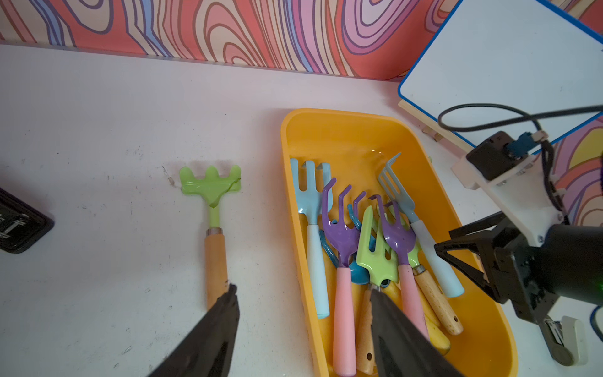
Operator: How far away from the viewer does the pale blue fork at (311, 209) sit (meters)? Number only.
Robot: 0.292
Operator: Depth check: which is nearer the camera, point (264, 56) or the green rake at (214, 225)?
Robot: green rake at (214, 225)
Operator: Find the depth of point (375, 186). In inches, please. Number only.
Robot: 14.8
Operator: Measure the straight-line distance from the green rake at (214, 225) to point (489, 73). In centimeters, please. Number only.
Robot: 52.4
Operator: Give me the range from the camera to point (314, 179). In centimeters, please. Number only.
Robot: 31.0
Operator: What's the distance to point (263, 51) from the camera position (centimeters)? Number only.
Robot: 43.0
